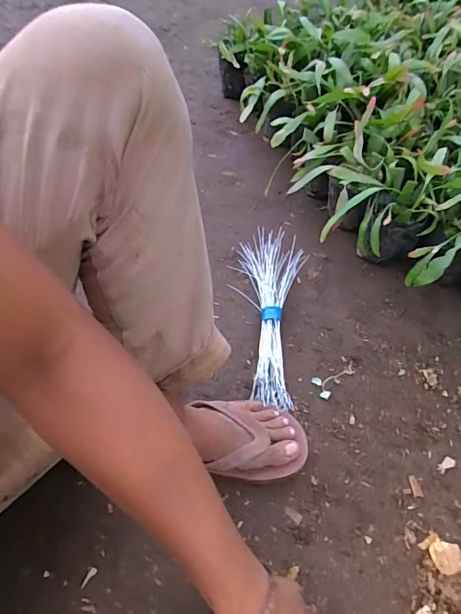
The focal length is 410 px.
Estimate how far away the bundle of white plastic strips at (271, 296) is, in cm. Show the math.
Endpoints: (273, 229), (261, 403)
Physical size ≈ 27.1 cm
Size in the image = √((273 − 261)² + (403 − 229)²) = 174 px
Depth = focal length × physical size / size in the image = 410 × 27.1 / 174 = 63.9 cm
